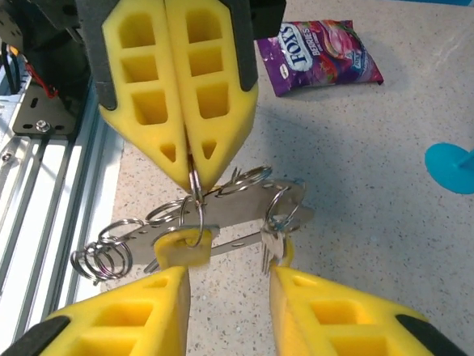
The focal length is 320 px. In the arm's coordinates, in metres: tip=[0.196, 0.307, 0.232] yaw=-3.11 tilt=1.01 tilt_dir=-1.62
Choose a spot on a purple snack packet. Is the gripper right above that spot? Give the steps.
Purple snack packet: at (322, 52)
Spot straight below the gripper: (198, 332)
Gap right in the image ≈ 0.159 m
Gap up in the image ≈ 0.349 m
Image right, in the arm's axes = (cos(yaw), sin(yaw)) = (cos(-3.11), sin(-3.11)) = (-1.000, -0.032)
Image up, in the arm's axes = (-sin(yaw), cos(yaw)) = (0.032, -1.000)
Move = gap right × image right + gap up × image up = 0.159 × (-1.000, -0.032) + 0.349 × (0.032, -1.000) = (-0.148, -0.354) m
Target = tip + move = (0.196, 0.307) + (-0.148, -0.354) = (0.048, -0.047) m
Distance to move = √((-0.148)² + (-0.354)²) = 0.384 m
Lined up (within 0.02 m)? 0.384 ≥ 0.02, so no
